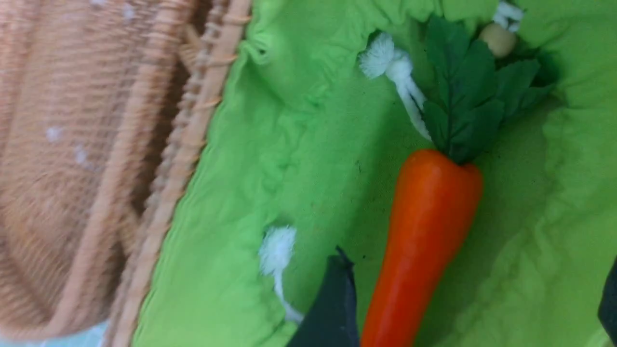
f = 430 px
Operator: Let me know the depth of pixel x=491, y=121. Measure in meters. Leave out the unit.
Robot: 0.206
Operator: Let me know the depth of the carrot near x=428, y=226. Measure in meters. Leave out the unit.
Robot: 0.205
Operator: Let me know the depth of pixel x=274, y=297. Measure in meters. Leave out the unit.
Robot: 0.256
